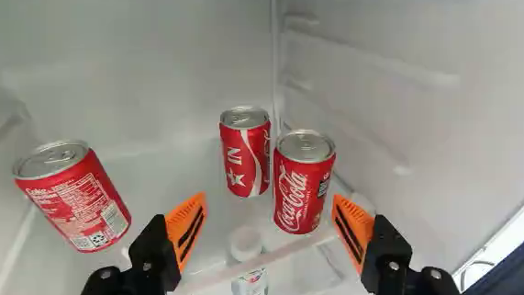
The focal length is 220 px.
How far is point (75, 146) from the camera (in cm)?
19.3
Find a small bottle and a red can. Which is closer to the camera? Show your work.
Small bottle: at (251, 286), depth ≈ 29.5 cm
Red can: at (245, 125), depth ≈ 23.2 cm
Comparison: 23.2 < 29.5
Answer: red can
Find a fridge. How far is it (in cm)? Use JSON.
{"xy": [400, 44], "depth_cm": 18.8}
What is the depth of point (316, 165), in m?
0.185
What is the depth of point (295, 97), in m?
0.371
